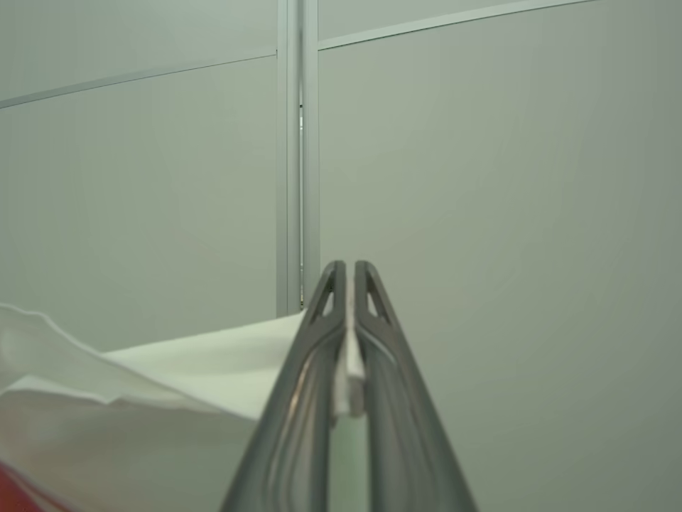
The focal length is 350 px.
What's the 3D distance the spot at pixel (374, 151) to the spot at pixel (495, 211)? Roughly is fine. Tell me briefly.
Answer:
22 centimetres or so.
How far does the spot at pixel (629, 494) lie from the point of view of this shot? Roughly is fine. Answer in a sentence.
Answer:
It's 44 centimetres away.
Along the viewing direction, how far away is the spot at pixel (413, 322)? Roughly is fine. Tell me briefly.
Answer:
Approximately 54 centimetres.
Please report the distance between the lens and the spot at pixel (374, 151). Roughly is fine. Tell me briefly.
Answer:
57 centimetres, roughly.
